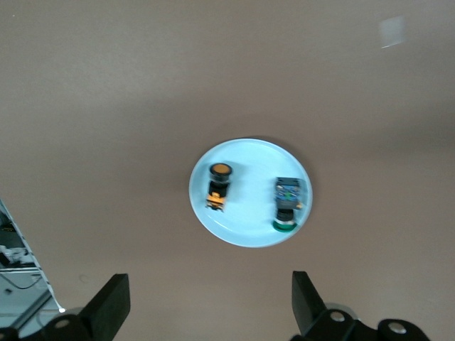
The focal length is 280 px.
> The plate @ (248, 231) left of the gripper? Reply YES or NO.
NO.
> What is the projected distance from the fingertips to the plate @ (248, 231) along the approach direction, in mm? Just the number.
297
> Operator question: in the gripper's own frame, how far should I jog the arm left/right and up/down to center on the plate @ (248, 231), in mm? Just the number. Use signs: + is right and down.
[41, 63]
